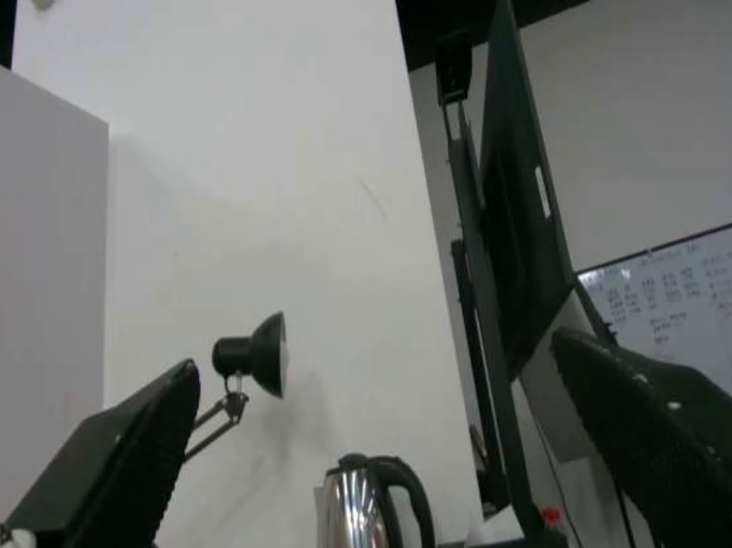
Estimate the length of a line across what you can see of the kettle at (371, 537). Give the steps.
Real size ~ 20.2 cm
Edges: (318, 540), (434, 535)
Apparent size = sqrt((434 - 318)**2 + (540 - 535)**2) = 116 px
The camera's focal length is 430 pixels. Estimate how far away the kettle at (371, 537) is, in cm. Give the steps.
Depth = focal length * real size / apparent size = 430 * 20.2 / 116 = 74.9 cm
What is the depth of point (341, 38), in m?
1.002
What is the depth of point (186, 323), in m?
1.021
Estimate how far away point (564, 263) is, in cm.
74.9
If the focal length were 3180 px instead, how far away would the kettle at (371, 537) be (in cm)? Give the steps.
Depth = focal length * real size / apparent size = 3180 * 20.2 / 116 = 553.8 cm
